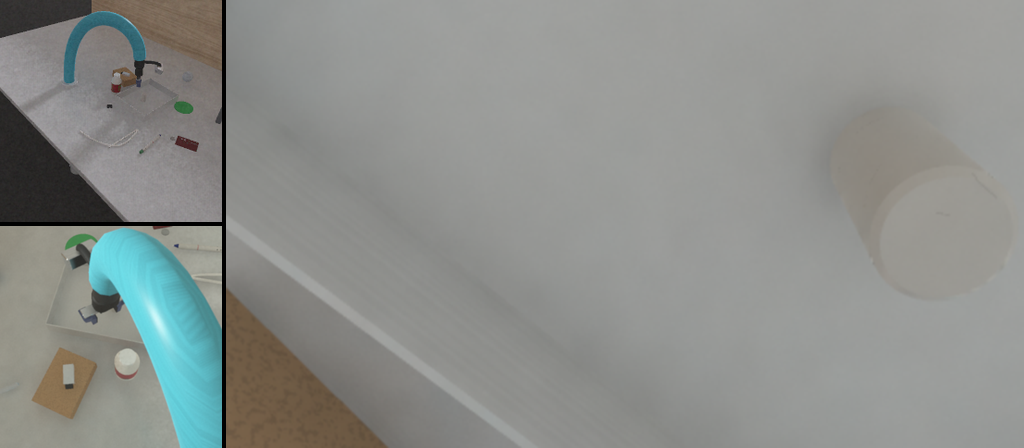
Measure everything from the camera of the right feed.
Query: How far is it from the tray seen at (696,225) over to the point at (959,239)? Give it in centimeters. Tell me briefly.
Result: It comes to 6.2 cm.
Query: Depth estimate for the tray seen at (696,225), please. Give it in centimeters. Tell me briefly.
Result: Depth: 16.3 cm.
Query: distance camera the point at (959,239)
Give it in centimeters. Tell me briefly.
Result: Approximately 11.2 cm.
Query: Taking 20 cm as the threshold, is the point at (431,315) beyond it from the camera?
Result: No.
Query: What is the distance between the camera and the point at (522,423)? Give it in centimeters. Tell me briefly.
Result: That's 14.6 cm.
